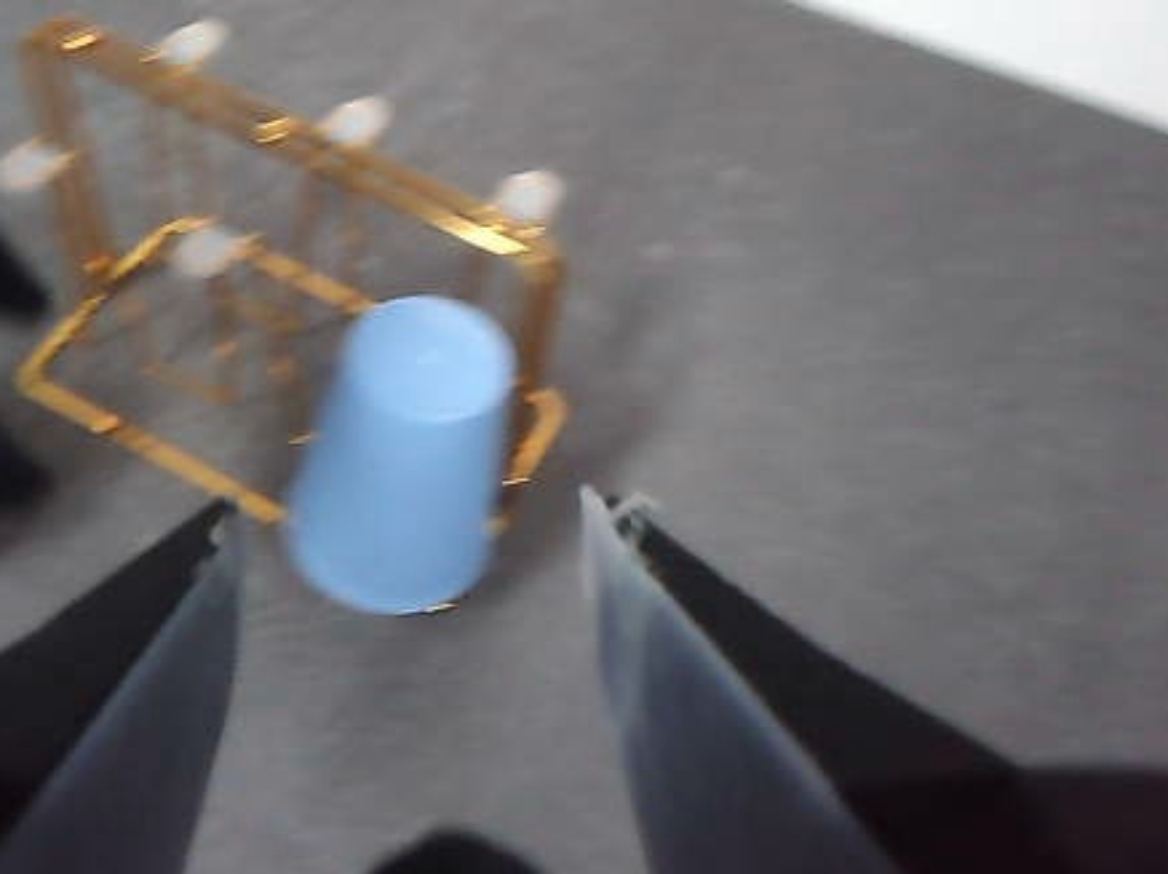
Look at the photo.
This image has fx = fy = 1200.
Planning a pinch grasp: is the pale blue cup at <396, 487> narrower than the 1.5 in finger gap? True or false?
false

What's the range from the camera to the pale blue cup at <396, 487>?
41.5 cm

